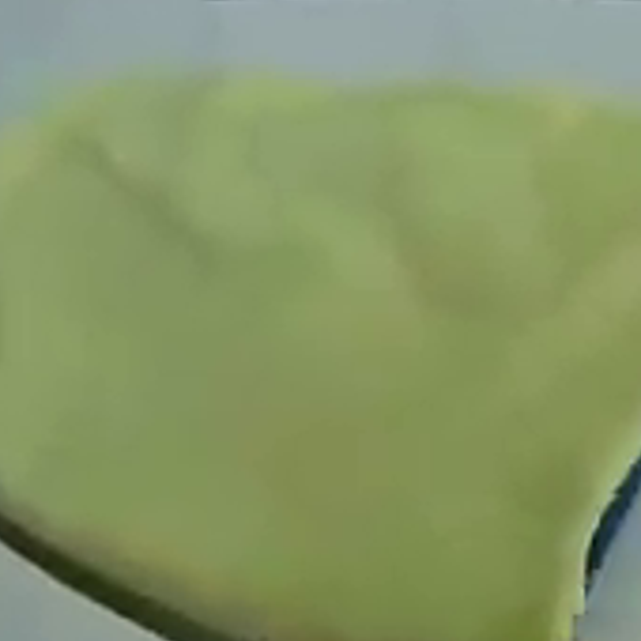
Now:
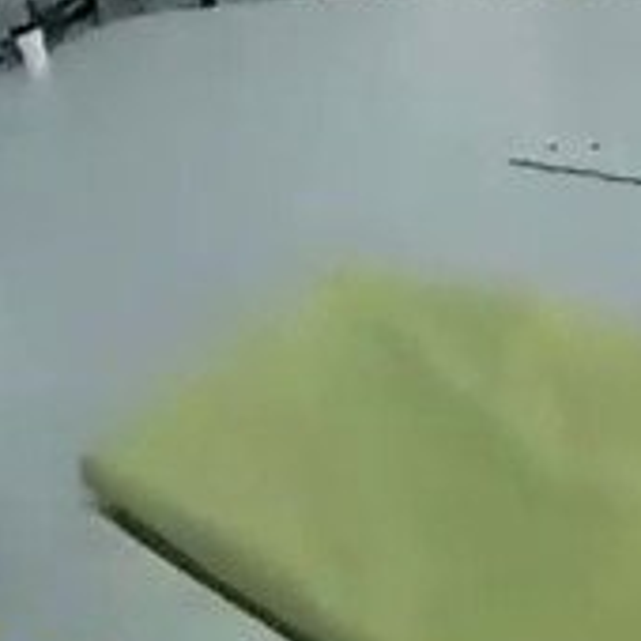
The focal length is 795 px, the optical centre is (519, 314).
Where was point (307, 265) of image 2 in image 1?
out of view
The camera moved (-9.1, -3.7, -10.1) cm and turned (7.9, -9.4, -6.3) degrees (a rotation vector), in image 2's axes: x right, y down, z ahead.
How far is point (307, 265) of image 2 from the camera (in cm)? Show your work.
Same point in image 1: out of view, so can't triangulate
Depth by eye ≈ 51.7 cm
